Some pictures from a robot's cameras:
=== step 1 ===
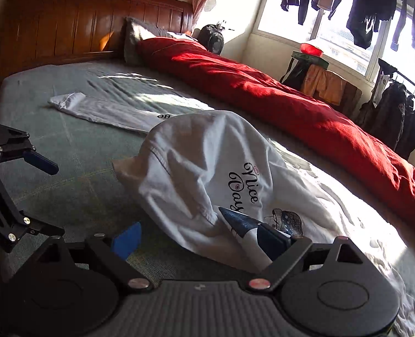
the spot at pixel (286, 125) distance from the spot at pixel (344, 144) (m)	0.213
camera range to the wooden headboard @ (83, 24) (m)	0.861
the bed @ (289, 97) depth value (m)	0.713
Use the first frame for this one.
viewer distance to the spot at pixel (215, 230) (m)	0.236
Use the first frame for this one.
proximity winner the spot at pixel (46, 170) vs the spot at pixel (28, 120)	spot at pixel (46, 170)
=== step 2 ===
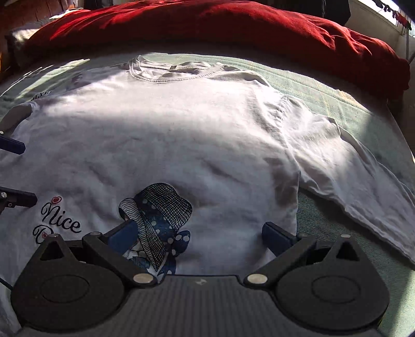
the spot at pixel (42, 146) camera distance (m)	0.203
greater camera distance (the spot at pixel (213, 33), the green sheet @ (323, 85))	spot at pixel (213, 33)
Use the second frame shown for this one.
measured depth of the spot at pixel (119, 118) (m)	0.227
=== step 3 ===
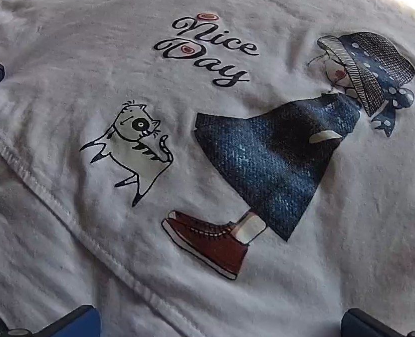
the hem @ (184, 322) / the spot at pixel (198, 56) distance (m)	0.154
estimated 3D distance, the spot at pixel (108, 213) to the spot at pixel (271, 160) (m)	0.081
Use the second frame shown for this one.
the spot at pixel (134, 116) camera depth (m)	0.229
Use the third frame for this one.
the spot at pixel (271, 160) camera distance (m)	0.180
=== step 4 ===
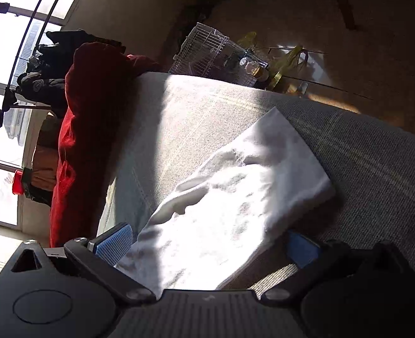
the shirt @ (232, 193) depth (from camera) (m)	0.183
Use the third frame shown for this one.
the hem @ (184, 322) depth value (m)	0.139
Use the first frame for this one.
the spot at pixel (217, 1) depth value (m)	1.633
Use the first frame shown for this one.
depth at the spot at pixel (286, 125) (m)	0.664
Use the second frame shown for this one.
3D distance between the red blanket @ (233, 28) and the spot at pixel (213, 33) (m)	0.056
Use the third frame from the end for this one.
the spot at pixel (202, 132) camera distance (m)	0.208
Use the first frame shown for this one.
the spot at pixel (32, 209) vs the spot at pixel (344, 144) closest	spot at pixel (32, 209)
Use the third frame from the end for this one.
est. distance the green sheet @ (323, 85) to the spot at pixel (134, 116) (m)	0.403
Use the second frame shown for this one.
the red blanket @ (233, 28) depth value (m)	0.388
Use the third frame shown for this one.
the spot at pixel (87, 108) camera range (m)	0.203
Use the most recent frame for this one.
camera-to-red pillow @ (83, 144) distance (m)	0.550
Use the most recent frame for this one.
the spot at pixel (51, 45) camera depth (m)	1.382
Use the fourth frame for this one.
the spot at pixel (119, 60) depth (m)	0.548
